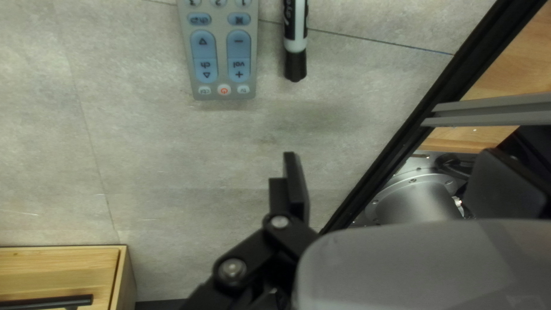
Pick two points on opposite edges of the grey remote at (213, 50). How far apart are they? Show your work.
Actual span ≈ 4.6 cm
Edge pixels: (185, 50), (256, 50)
Span in the image = 256 - 185 = 71 px
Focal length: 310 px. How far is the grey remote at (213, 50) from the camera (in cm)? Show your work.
Depth = focal length * actual span / span in the image = 310 * 4.6 / 71 = 20.1 cm
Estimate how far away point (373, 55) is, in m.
0.245
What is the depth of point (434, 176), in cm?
40.4
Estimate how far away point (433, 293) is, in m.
0.065
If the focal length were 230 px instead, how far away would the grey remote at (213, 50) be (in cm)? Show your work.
Depth = focal length * actual span / span in the image = 230 * 4.6 / 71 = 14.9 cm
